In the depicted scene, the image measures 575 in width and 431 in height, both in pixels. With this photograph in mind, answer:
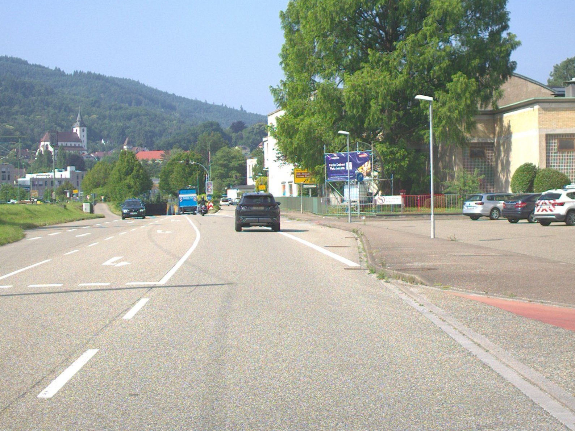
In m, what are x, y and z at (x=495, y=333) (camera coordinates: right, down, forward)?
(2.30, 1.30, 13.73)

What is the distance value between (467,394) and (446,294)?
938cm

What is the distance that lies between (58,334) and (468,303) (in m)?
6.16

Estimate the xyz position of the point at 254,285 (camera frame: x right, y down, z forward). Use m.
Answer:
(-0.55, 1.16, 20.79)

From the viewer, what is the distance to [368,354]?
39.4 feet

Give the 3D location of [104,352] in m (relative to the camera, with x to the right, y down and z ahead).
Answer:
(-1.78, 1.33, 12.05)

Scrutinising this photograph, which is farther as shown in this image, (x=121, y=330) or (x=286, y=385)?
(x=121, y=330)

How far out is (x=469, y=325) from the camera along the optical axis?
14.7 meters

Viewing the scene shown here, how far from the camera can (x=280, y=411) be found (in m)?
8.86

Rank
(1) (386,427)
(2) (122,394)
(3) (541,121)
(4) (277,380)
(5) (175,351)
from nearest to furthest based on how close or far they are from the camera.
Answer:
(1) (386,427) < (2) (122,394) < (4) (277,380) < (5) (175,351) < (3) (541,121)

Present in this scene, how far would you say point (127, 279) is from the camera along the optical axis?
22706 mm

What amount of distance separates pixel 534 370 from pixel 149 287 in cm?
1050

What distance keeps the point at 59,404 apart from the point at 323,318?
6.77m

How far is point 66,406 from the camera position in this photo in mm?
8967

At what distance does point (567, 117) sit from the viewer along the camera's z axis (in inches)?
2984

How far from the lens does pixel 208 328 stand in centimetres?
1432

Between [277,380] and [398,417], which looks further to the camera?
[277,380]

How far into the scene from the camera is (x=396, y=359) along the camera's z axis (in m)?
11.7

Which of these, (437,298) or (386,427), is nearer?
(386,427)

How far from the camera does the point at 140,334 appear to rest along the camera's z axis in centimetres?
1375

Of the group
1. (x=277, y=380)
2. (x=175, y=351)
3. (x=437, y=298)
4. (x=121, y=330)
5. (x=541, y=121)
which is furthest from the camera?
(x=541, y=121)

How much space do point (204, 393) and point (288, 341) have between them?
3.44 metres

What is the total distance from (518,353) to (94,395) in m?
4.54
